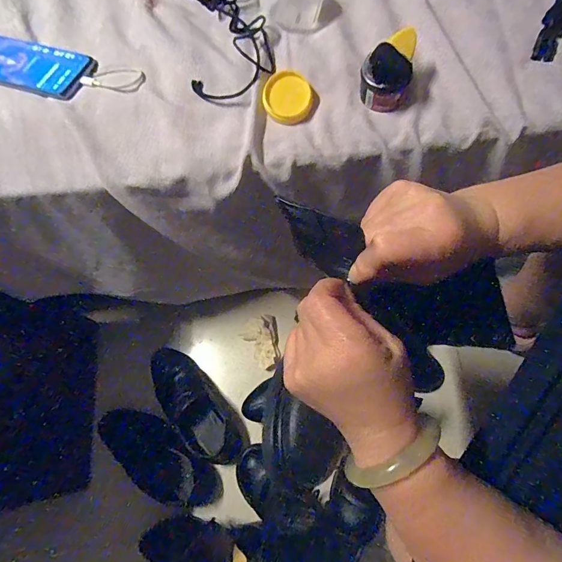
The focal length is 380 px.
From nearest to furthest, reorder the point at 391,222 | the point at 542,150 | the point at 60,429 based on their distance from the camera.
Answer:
the point at 391,222 < the point at 542,150 < the point at 60,429

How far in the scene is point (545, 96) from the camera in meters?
0.42

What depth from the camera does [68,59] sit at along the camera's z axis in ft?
1.60

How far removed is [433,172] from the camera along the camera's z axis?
456mm

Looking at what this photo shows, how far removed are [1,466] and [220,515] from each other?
0.38 metres

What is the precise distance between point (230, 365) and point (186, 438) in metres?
0.17

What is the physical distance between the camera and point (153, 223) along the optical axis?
0.52 meters

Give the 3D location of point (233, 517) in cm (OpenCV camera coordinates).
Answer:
(-8.9, 45.4, 71.0)

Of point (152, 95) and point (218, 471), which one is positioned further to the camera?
point (218, 471)

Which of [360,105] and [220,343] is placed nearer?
[360,105]

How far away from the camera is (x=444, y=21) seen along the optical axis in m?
0.45

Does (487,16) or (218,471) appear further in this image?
(218,471)

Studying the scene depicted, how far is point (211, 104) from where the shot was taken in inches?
17.91

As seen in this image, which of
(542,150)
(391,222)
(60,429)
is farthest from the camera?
(60,429)

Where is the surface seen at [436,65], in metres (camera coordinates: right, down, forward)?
(0.182, -0.248, 0.435)

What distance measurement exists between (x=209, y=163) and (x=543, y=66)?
1.323ft

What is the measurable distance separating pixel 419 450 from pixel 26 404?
740mm

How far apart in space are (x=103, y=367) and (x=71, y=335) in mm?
89

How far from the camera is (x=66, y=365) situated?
771 mm

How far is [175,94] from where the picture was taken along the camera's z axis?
45.9 cm

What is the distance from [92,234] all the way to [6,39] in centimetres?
25.2

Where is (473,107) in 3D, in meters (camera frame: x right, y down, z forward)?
(0.220, -0.196, 0.424)

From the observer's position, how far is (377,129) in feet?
1.42
